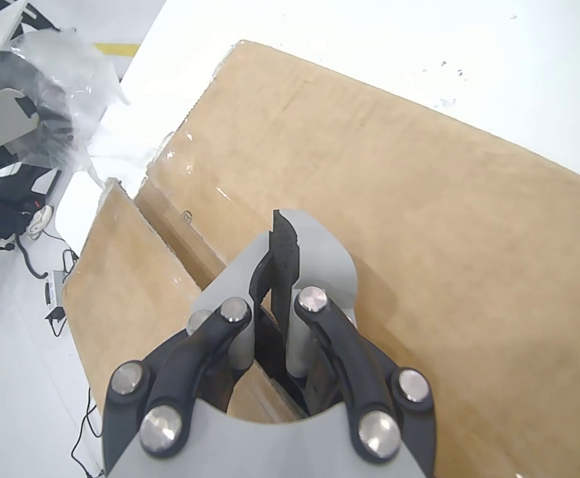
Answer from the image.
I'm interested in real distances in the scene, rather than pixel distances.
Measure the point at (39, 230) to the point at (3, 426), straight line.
4.0 feet

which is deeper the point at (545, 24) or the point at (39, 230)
the point at (39, 230)

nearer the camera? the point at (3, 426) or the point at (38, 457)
the point at (38, 457)

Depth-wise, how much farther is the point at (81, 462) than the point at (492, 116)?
3.1 feet

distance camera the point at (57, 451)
4.2 feet

